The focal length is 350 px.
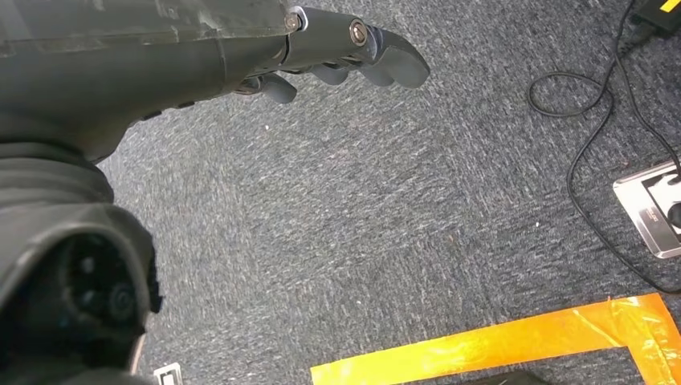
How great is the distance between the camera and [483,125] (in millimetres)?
584

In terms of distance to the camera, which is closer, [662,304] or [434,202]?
[662,304]

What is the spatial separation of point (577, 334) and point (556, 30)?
458 millimetres

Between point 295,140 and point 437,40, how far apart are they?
36.4 cm

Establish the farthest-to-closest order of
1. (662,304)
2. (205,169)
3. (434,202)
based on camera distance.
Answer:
(205,169), (434,202), (662,304)

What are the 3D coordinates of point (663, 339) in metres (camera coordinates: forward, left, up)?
(0.441, -0.413, -0.192)

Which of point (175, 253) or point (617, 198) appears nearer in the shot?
point (617, 198)

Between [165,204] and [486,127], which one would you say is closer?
[486,127]

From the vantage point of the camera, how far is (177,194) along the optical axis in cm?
100.4

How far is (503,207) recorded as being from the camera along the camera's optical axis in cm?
55.5

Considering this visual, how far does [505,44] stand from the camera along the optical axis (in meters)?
0.57

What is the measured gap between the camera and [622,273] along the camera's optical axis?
0.47 metres

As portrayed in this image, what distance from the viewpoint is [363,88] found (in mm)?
714

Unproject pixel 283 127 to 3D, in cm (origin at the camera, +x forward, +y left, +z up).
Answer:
(81.8, 13.5, 14.8)

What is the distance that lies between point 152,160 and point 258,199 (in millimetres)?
486

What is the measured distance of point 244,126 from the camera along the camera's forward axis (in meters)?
0.89

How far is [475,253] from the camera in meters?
0.57

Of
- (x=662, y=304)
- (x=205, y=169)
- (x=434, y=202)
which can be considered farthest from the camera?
(x=205, y=169)

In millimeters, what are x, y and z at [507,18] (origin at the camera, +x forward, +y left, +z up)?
(575, -280, 287)

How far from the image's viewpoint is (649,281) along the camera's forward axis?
445 mm

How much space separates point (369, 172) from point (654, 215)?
0.44 metres

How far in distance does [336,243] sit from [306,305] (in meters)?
0.15

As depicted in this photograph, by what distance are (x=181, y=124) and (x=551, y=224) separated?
0.97 m
